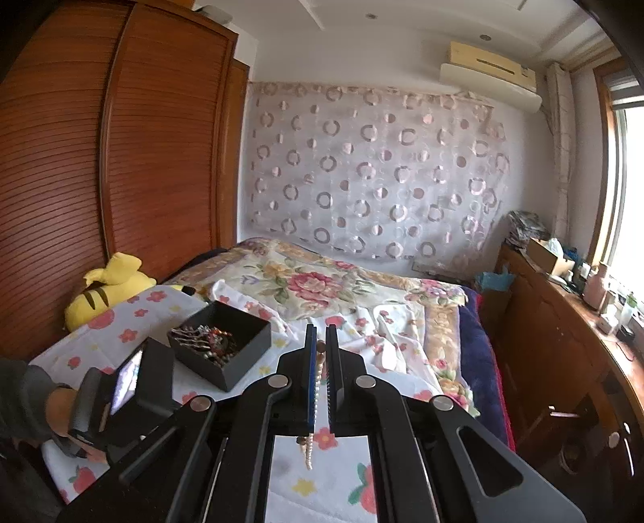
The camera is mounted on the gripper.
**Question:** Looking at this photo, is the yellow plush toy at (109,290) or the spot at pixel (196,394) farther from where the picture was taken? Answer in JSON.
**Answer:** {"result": "yellow plush toy at (109,290)"}

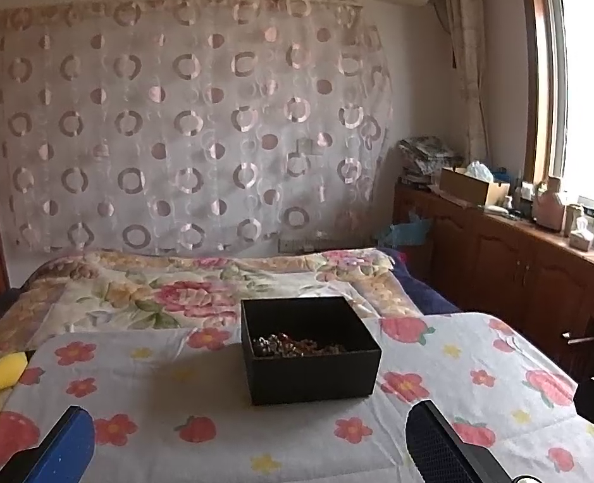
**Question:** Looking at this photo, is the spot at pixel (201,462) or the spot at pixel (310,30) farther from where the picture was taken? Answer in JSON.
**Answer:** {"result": "spot at pixel (310,30)"}

